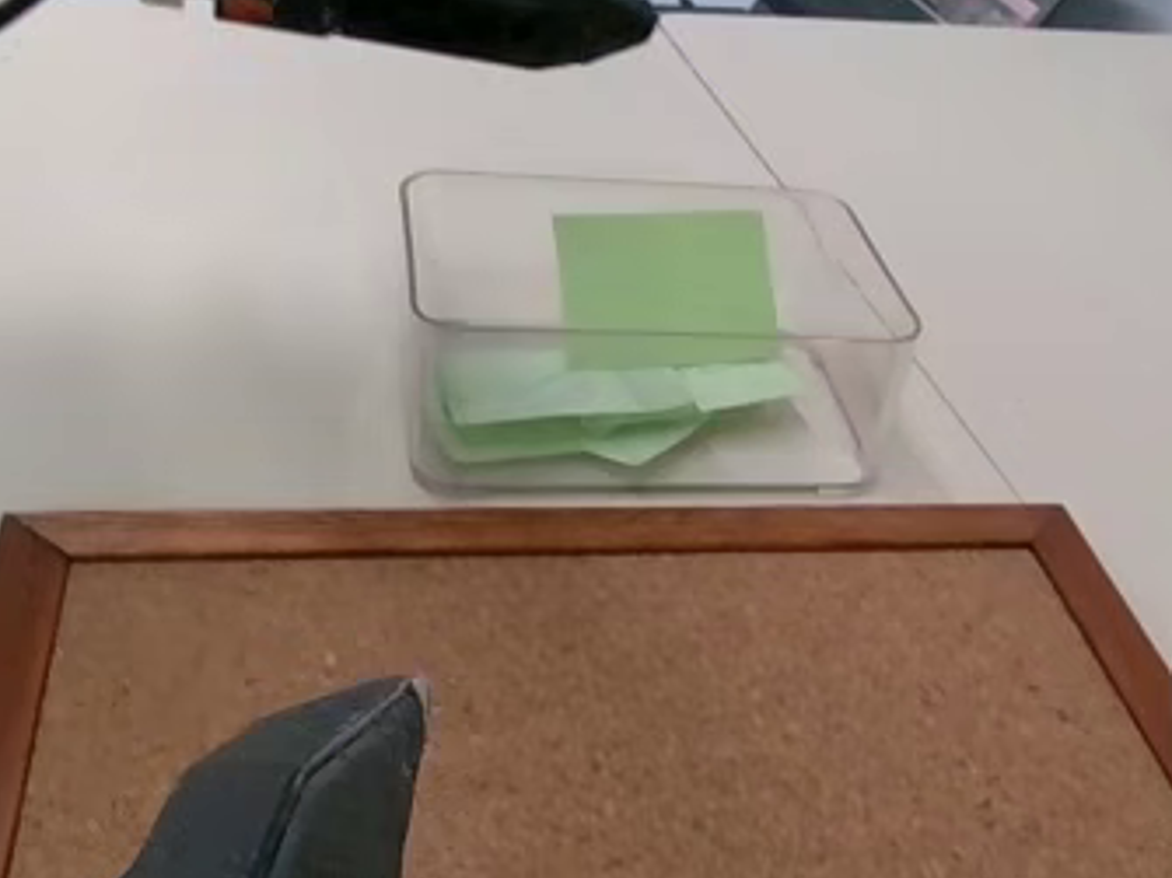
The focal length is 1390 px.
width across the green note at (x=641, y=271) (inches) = 2.6
